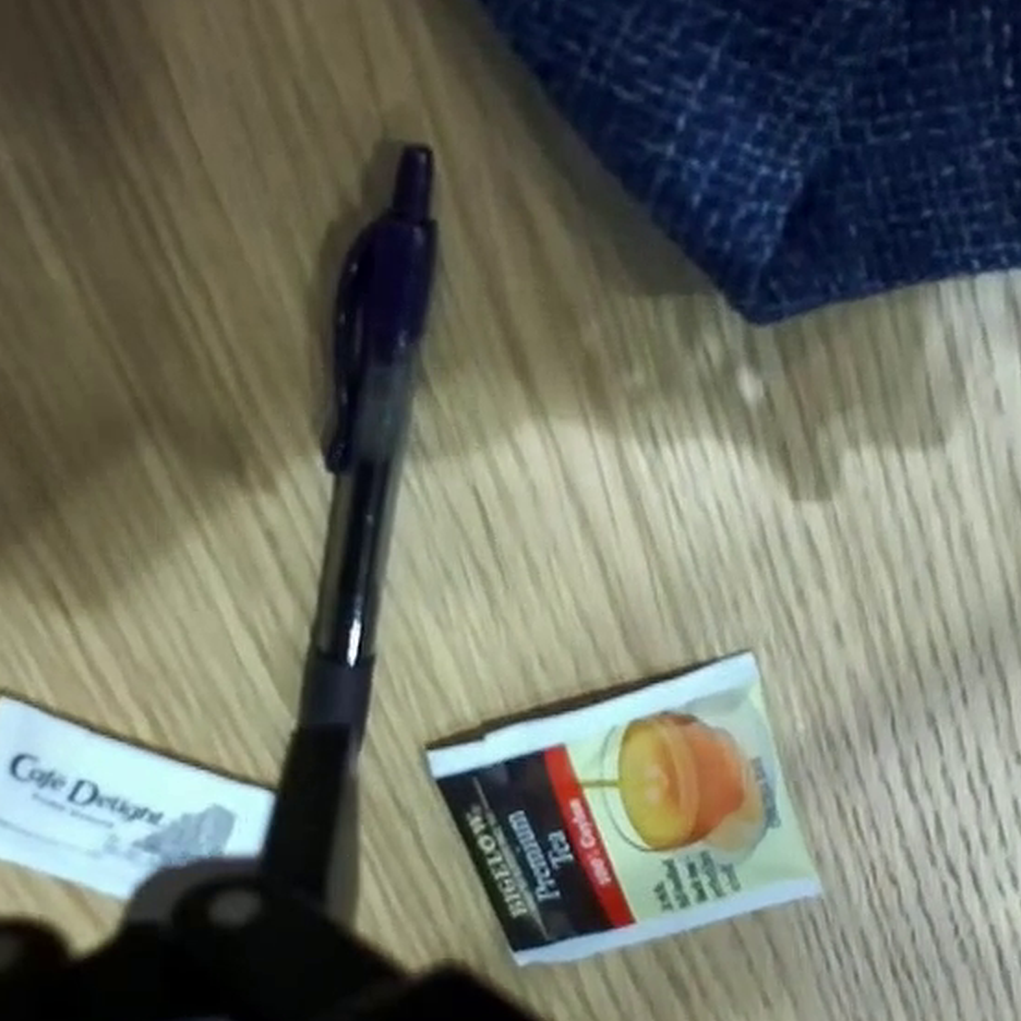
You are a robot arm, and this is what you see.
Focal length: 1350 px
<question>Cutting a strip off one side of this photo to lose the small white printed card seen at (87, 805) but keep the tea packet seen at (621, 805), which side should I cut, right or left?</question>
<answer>Left.</answer>
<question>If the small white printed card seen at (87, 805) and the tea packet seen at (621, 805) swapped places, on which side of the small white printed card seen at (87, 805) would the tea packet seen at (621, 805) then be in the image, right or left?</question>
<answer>Left.</answer>
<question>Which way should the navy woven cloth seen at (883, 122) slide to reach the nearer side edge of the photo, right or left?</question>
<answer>Right.</answer>
